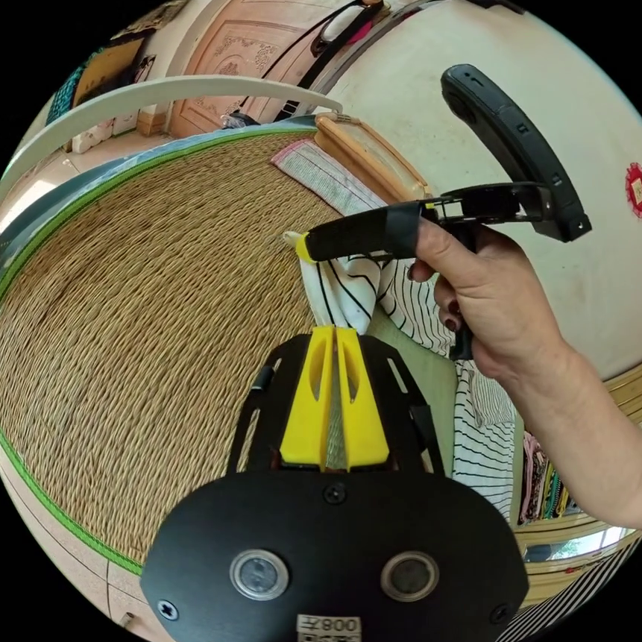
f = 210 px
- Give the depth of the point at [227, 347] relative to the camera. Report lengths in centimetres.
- Around 21.7 centimetres.
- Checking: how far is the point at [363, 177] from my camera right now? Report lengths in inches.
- Around 21.1 inches.
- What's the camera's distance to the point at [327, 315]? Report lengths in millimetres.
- Around 279 millimetres.
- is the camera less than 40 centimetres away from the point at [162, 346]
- Yes.
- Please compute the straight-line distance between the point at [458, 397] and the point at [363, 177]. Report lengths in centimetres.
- Around 66.1 centimetres.
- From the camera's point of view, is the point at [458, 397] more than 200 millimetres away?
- Yes.
